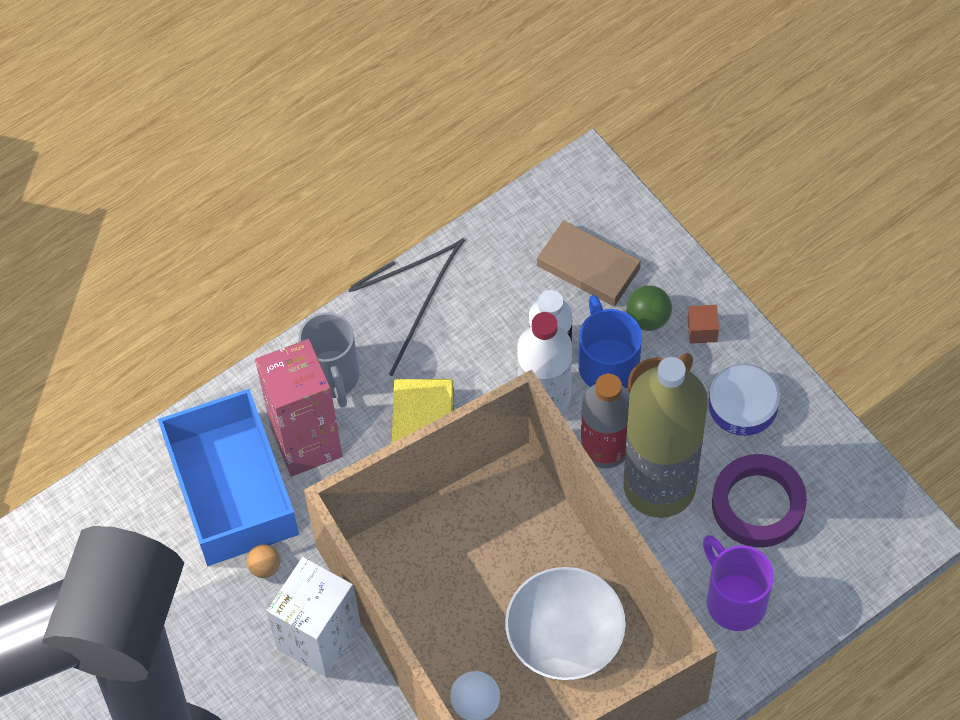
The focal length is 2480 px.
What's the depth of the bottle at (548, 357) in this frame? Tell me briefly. Looking through the camera, the bottle at (548, 357) is about 2.89 meters away.
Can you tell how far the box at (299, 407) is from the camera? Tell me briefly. Along the camera's viewing axis, the box at (299, 407) is 2.85 meters out.
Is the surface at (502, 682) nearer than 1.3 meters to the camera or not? nope
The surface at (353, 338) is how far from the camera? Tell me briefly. The surface at (353, 338) has a depth from the camera of 2.97 meters.
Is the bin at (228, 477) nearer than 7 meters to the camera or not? yep
